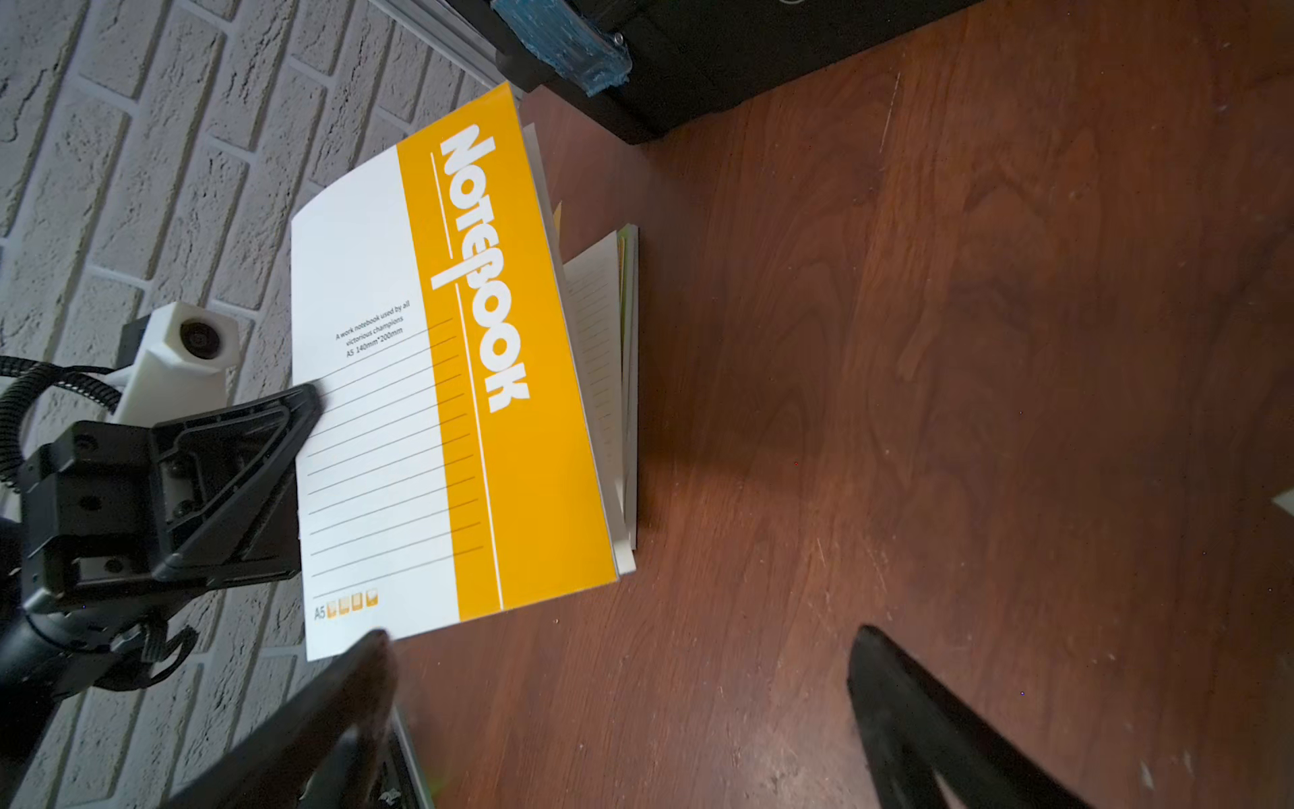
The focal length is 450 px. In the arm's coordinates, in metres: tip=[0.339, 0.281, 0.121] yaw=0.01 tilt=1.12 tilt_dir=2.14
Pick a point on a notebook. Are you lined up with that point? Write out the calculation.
Notebook: pixel (465, 349)
Going straight down, the gripper lands at: (856, 635)
Error right in the image ≈ -0.091 m
Error up in the image ≈ 0.101 m
Image right, in the arm's axes = (cos(yaw), sin(yaw)) = (cos(0.01), sin(0.01)) = (1.000, 0.010)
Image up, in the arm's axes = (-sin(yaw), cos(yaw)) = (-0.010, 1.000)
Move = error right × image right + error up × image up = -0.091 × (1.000, 0.010) + 0.101 × (-0.010, 1.000) = (-0.092, 0.100) m
New position = tip + move = (0.339, 0.281) + (-0.092, 0.100) = (0.247, 0.381) m
Length of the move = √((-0.092)² + 0.100²) = 0.136 m
Lined up (within 0.02 m)? 0.136 ≥ 0.02, so no
